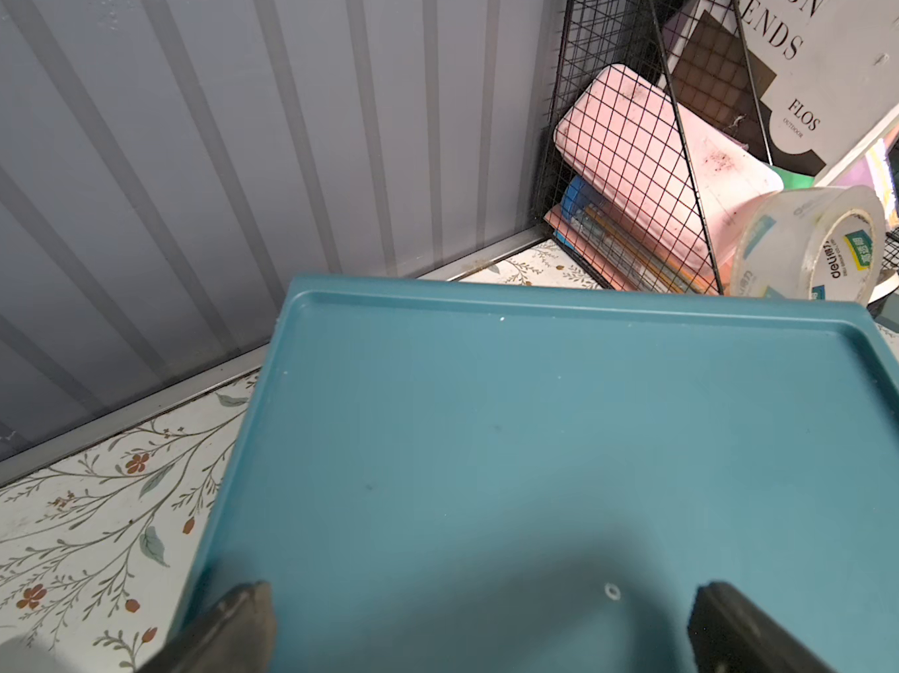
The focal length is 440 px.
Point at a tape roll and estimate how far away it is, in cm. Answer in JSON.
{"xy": [814, 232], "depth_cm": 29.8}
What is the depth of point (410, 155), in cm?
39.5
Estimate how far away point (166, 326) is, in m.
0.38
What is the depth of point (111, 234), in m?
0.30
